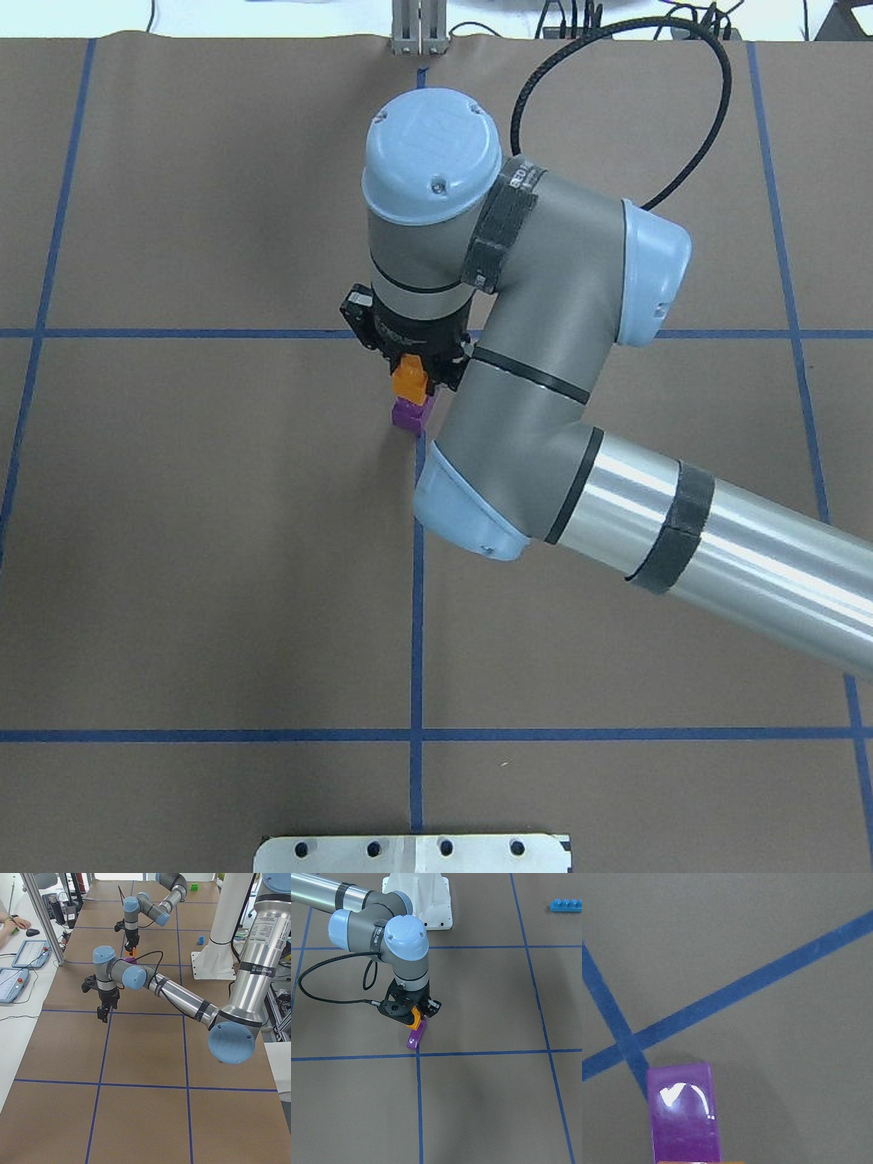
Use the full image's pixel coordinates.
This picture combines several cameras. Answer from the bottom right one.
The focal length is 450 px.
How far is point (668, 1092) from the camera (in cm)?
21.0
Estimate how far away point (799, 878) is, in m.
0.231
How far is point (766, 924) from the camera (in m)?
0.232
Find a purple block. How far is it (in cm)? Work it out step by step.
Position in the image: (682, 1123)
Edges: (650, 1118), (715, 1112)
Size in pixels = sqrt((715 - 650)^2 + (1118 - 1112)^2) = 65 px
Actual size: about 3.0 cm
Depth = focal length * actual size / size in pixels = 450 * 3.0 / 65 = 20.8 cm
